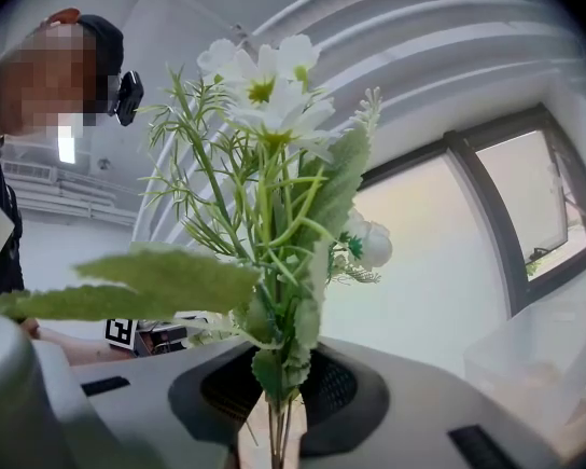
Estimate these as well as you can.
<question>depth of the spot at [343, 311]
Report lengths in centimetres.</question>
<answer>89.3 cm.</answer>
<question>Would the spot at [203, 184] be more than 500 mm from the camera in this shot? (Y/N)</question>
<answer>Y.</answer>
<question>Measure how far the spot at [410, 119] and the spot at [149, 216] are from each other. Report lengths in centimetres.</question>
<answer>175.5 cm.</answer>
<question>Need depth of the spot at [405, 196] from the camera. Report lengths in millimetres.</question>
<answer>793 mm.</answer>
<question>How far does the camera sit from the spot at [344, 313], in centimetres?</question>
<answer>88.6 cm.</answer>
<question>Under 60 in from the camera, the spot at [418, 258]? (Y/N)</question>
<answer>Y.</answer>
